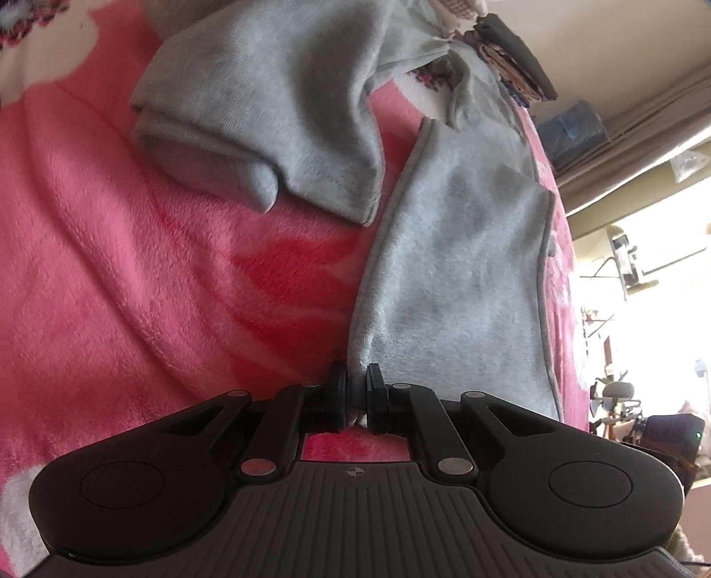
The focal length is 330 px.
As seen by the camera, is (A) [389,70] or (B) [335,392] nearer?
(B) [335,392]

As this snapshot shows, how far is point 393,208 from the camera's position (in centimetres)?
19.3

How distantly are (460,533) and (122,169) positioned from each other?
0.163 metres

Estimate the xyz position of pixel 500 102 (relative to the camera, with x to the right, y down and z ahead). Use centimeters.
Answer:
(26.2, -35.4, 50.9)

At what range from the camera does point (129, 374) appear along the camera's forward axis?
96 mm

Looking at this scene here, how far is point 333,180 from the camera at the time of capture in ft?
0.541

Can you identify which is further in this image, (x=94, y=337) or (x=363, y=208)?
(x=363, y=208)

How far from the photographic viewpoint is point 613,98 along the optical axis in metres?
1.212

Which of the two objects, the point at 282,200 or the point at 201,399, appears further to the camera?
the point at 282,200

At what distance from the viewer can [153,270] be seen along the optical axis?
10.7 cm

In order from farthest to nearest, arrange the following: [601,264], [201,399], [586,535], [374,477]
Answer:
[601,264] → [201,399] → [374,477] → [586,535]

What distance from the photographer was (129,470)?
53mm

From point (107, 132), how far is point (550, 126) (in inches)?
78.81

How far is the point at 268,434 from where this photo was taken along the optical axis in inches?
2.94

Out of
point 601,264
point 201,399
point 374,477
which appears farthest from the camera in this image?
point 601,264

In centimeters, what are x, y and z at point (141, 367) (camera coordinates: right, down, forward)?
(-7.9, 2.7, 10.0)

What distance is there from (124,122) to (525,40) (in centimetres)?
186.1

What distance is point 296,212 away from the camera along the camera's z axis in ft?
0.536

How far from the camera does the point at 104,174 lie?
10.1 cm

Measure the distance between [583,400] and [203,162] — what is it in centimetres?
48.1

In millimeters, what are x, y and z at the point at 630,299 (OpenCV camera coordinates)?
(1616, 43, 1502)

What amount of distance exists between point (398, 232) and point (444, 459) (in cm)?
14.0

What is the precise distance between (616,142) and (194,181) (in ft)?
6.319
